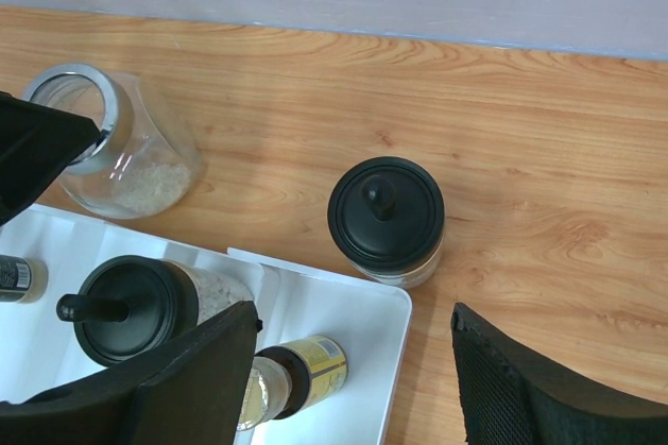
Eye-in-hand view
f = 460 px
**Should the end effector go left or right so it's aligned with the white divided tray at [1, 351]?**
left

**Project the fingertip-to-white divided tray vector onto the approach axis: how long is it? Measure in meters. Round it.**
0.10

